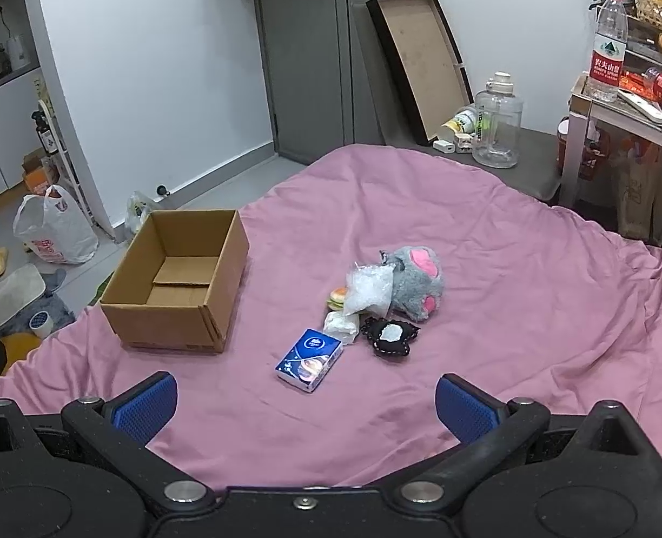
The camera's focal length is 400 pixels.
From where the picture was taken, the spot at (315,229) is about 69.4 cm away.
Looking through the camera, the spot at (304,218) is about 72.3 cm away.
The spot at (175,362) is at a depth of 50.1 cm.
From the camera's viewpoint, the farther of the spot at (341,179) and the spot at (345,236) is the spot at (341,179).
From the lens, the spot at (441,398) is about 12.8 cm away.
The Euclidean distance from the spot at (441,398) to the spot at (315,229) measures 58.1 cm.
